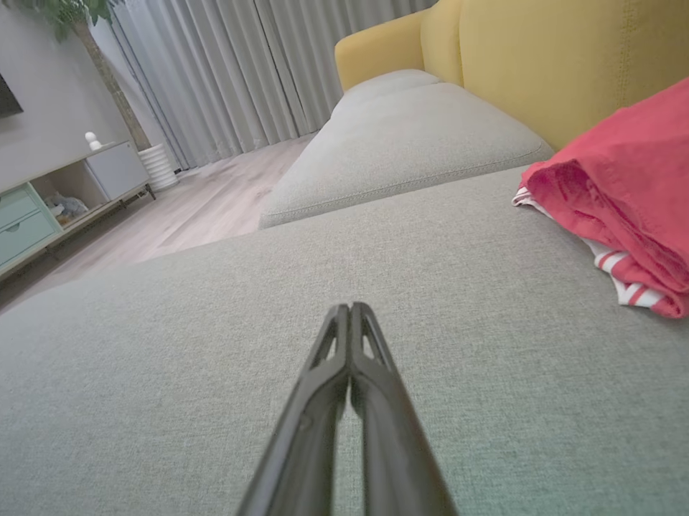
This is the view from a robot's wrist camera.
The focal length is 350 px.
1. I need to know which is nearer the camera, the garment at (x=669, y=187) or the point at (x=105, y=157). Tell me briefly.
The garment at (x=669, y=187), by the look of it.
2. How much distance separates the camera from the point at (x=514, y=337)? Tell me briefly.
Approximately 191 millimetres.
3. Estimate depth: the point at (x=473, y=115). Tell me briefly.
Around 760 millimetres.
4. From the garment at (x=669, y=187), how far is the point at (x=226, y=351)? Answer in a sentence.
They're about 289 millimetres apart.
5. Distance of the point at (x=194, y=259) from the lens? Answer in a sentence.
That's 431 millimetres.
6. Work out how far the point at (x=330, y=54) is from the camera's viewpoint. Tell me briefly.
Approximately 3310 millimetres.
7. How far is the point at (x=226, y=351) from me, looking through this camera? Tell me briefly.
Somewhere near 246 millimetres.
